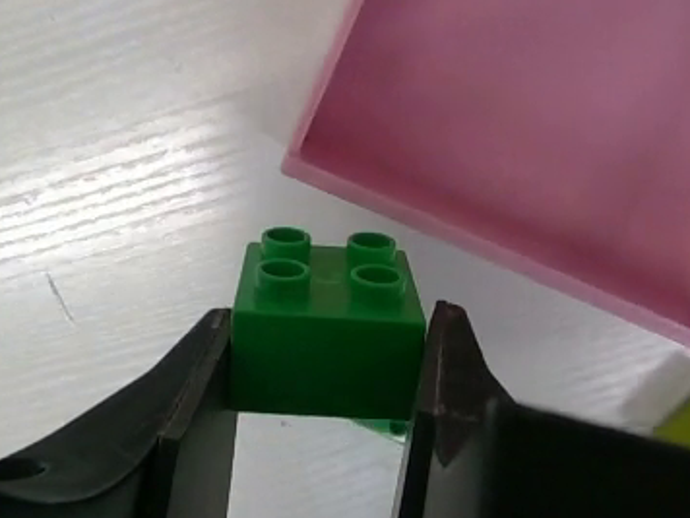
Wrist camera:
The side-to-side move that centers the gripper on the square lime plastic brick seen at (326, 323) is 0.3 in to the right.
